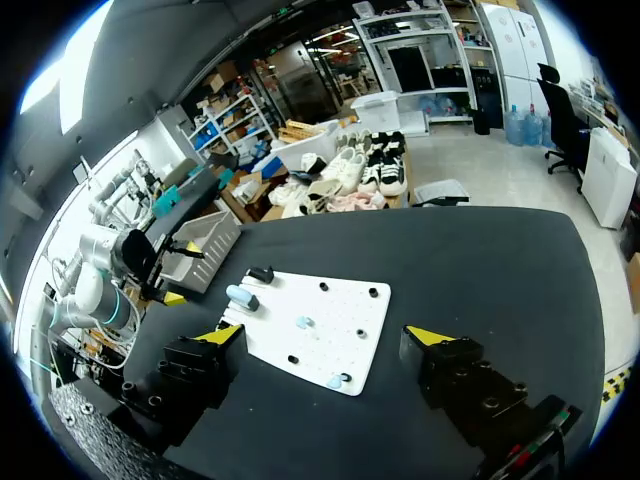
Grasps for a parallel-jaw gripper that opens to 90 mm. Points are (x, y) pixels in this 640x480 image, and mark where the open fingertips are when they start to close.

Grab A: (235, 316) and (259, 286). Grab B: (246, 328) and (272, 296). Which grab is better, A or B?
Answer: A

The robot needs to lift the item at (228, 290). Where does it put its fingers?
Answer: [[240, 311], [251, 289]]

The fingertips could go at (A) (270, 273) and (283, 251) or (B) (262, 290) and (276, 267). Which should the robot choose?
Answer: B

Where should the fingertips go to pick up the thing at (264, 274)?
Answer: [[264, 288], [274, 269]]

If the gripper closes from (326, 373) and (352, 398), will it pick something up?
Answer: Yes

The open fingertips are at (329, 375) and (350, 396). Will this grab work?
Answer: Yes

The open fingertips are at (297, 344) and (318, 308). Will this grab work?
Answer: Yes

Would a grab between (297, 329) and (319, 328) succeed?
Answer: Yes

